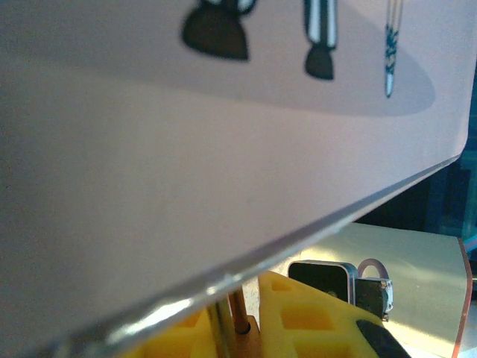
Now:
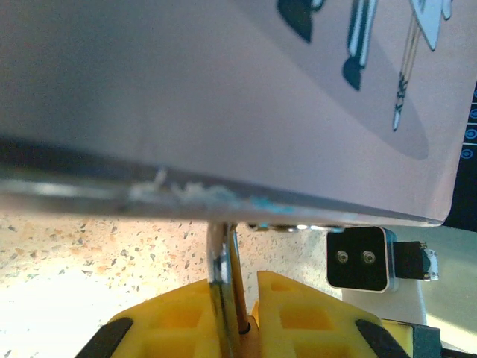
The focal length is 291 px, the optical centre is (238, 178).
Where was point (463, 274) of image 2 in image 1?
[387, 271]
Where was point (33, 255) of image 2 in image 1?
out of view
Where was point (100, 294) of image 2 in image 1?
out of view
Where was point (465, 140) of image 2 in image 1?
hidden
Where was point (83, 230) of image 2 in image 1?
out of view
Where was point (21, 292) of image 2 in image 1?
out of view
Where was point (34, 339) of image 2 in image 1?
out of view
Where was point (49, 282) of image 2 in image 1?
out of view
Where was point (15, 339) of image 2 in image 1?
out of view
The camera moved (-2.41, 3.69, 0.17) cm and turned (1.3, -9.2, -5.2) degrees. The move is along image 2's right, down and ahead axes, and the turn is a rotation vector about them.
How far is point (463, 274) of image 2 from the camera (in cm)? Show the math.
Same point in image 1: (387, 271)
Lens distortion: small
Corrected for the turn = (387, 271) rotated by (-1.3, 9.2, 5.2) degrees = (443, 305)
Disparity in y = 305 − 274 = 31 px
Pixels from centre = 305 − 178 = 127 px
Depth = (focal length × move down − pixels from centre × move ahead) / disparity = (291 × 3.69 − 127 × 0.17) / 31 = (1073.79 − 21.59) / 31 = 1052.2 / 31 = 33.9 cm
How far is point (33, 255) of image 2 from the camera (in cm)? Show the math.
Same point in image 1: out of view, so can't triangulate
Depth by eye ≈ 9.3 cm
